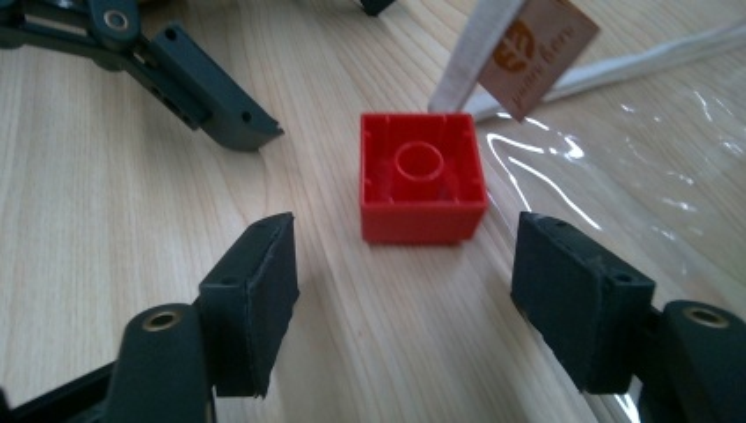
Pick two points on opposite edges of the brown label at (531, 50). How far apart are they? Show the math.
Actual size ≈ 1.7 cm
Endpoints: (507, 30), (559, 74)
Size in the image = √((559 - 507)² + (74 - 30)²) = 68 px
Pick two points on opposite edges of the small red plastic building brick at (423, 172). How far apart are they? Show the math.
Actual size ≈ 3.5 cm
Endpoints: (423, 115), (423, 242)
Size in the image = 242 - 115 = 127 px
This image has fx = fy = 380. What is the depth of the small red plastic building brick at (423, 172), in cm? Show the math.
Depth = focal length × actual size / size in the image = 380 × 3.5 / 127 = 10.5 cm
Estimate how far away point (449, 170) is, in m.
0.110
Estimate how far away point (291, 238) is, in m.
0.085
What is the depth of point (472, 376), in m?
0.095
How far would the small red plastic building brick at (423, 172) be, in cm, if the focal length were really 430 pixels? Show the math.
Depth = focal length × actual size / size in the image = 430 × 3.5 / 127 = 11.9 cm
